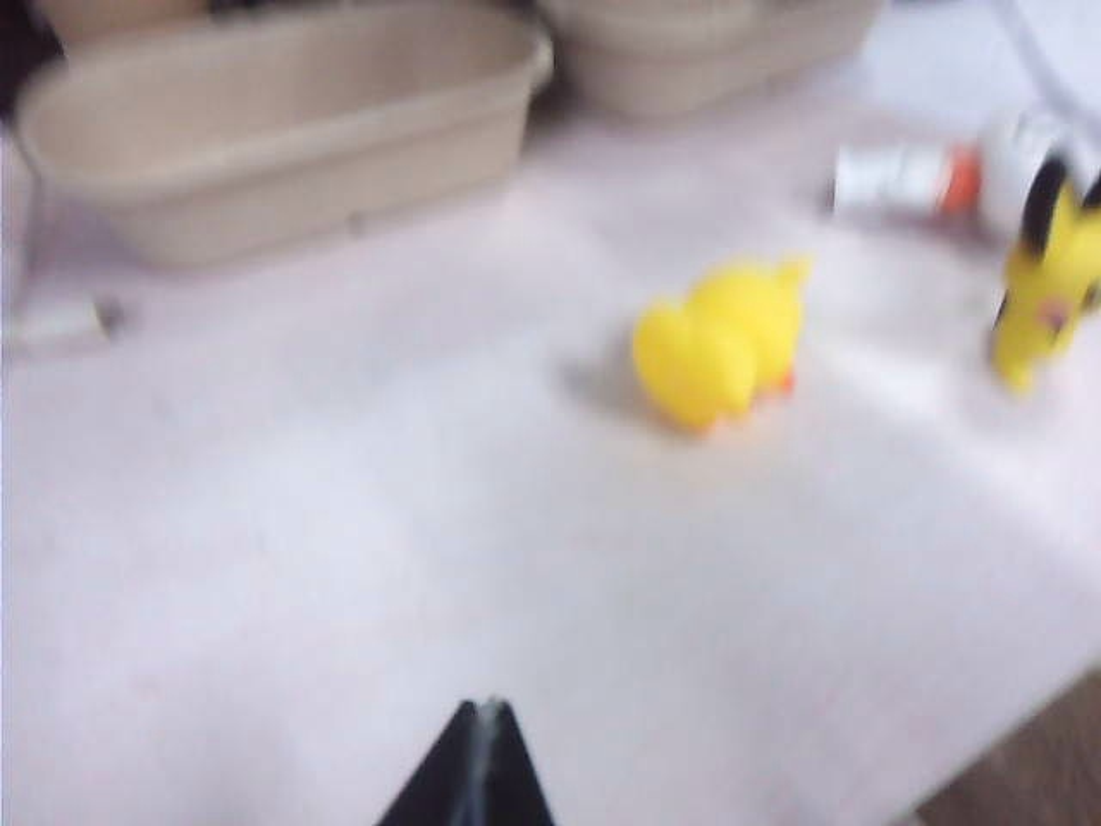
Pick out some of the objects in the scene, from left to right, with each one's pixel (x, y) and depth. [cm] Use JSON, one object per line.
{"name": "beige plastic planter", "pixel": [205, 143], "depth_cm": 32.4}
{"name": "beige plastic planter", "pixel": [630, 57], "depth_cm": 30.7}
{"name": "yellow pikachu figurine", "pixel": [702, 360], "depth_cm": 20.2}
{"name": "white round object", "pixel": [1014, 147], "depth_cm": 26.4}
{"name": "yellow pikachu figurine", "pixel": [1053, 271], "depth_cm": 20.5}

